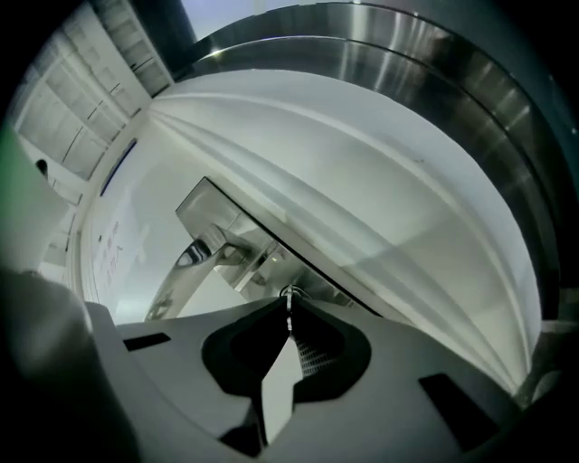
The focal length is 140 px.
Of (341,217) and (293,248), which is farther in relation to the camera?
(293,248)

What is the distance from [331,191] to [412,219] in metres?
0.07

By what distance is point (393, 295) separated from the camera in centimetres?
9.0

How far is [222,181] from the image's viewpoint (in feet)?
0.55

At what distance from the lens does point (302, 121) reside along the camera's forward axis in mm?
117

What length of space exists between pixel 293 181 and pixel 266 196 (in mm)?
28

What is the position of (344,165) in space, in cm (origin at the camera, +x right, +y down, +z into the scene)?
(4.5, -5.6, 10.5)

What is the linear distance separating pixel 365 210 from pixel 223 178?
0.575 ft

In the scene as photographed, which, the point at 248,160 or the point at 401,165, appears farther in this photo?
the point at 248,160

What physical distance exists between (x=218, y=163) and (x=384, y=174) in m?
0.17

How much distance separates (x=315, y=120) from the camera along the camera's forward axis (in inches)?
4.45

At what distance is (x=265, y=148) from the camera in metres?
0.13

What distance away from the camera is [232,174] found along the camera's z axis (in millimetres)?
141

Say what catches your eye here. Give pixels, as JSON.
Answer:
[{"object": "key", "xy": [289, 297]}]

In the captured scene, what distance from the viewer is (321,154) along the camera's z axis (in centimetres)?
11.1

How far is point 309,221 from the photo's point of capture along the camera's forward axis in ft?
0.36

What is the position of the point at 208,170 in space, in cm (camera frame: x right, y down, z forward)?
(-12.6, -9.1, 17.8)

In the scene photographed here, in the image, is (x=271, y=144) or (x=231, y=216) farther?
(x=231, y=216)
